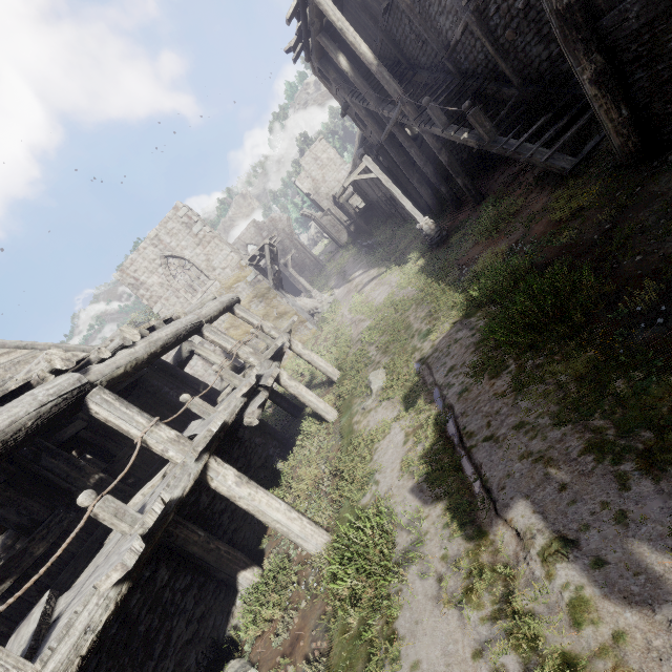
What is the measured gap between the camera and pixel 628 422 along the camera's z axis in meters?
3.26

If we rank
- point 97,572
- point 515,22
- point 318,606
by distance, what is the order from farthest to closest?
point 515,22
point 318,606
point 97,572

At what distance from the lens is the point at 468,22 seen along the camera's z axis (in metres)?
10.4

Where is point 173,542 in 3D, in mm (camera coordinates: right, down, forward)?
(-3033, 3857, 6281)

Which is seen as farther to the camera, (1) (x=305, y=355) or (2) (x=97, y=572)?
(1) (x=305, y=355)

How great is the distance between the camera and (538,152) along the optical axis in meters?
9.40

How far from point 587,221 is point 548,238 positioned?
0.74 meters

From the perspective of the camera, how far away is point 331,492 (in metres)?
6.79

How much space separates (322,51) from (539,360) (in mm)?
18278

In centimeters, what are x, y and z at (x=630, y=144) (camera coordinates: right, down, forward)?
(564, -367, 643)

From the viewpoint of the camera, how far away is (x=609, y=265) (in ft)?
17.0

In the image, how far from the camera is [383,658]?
11.3ft

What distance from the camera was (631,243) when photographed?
206 inches

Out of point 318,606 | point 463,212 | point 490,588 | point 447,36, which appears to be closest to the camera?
point 490,588

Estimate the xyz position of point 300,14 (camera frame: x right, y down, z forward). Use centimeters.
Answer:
(-143, -1311, 1369)

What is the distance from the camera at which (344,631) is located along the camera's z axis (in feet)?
13.6

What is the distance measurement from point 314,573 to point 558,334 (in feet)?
17.9

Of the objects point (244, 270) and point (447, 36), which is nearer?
point (447, 36)

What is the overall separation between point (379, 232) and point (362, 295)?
13.6 metres

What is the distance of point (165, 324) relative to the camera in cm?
839

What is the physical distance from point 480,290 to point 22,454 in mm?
9427

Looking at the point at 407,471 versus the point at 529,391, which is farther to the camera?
the point at 407,471

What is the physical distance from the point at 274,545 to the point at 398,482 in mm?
3908
